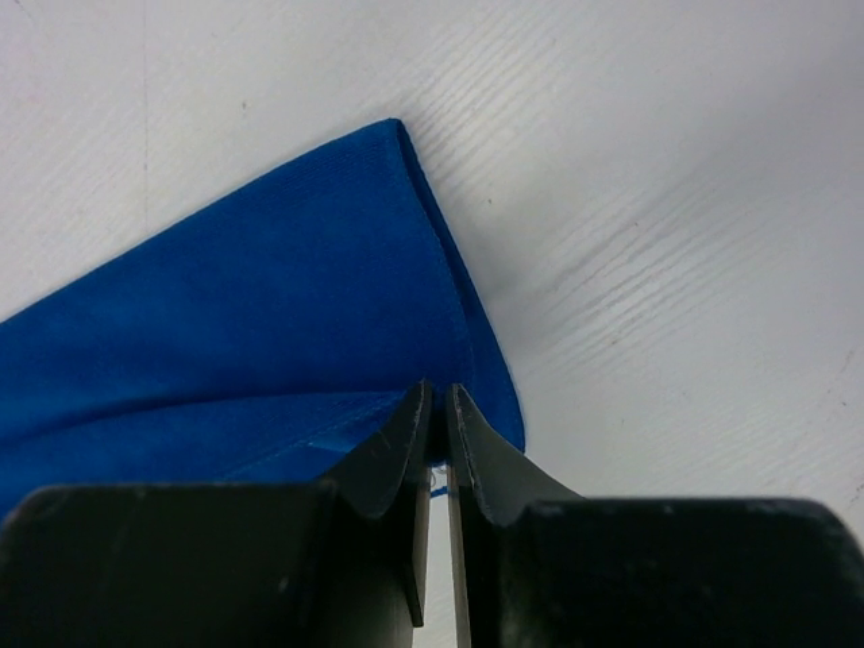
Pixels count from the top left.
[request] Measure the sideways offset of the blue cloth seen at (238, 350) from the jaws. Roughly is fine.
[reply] 8 cm left.
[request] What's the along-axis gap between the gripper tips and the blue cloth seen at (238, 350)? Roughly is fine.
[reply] 5 cm.
